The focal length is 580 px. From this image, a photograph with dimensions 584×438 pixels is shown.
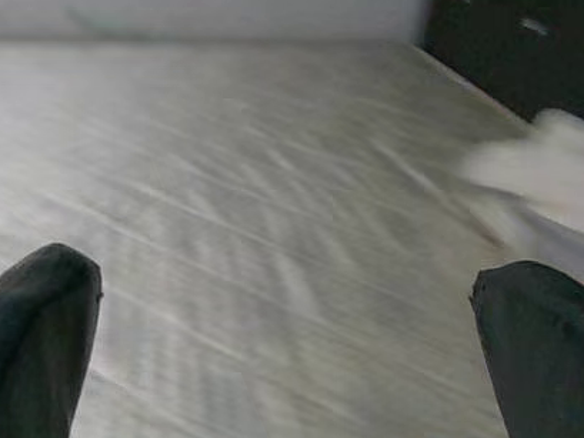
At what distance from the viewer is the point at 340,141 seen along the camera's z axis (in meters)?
1.009

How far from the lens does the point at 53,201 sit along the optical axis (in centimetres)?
78.0

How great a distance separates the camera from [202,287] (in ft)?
2.133

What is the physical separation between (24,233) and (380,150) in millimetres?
573

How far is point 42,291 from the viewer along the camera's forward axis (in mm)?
76

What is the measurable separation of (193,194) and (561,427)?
0.765 metres

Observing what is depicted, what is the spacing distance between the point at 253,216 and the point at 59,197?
0.901ft

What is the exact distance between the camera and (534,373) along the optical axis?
85 mm

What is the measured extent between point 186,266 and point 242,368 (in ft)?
0.571

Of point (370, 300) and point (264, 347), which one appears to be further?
point (370, 300)

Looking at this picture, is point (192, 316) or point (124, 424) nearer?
point (124, 424)

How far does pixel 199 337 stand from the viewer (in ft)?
1.915

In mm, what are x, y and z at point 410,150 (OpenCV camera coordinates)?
(196, -113, 1000)

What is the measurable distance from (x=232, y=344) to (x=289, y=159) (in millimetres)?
425

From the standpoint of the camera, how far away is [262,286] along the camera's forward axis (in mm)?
663

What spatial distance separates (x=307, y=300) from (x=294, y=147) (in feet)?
1.263

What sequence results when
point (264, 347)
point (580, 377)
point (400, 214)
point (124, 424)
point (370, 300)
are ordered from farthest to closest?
point (400, 214) > point (370, 300) > point (264, 347) > point (124, 424) > point (580, 377)

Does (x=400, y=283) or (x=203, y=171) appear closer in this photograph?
(x=400, y=283)

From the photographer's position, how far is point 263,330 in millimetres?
602

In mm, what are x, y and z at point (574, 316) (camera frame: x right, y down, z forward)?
(37, 13, 79)

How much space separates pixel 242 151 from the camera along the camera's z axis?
3.092 ft

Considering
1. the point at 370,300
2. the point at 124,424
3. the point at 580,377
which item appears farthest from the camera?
the point at 370,300

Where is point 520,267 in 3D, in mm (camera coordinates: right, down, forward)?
(37, 8, 98)
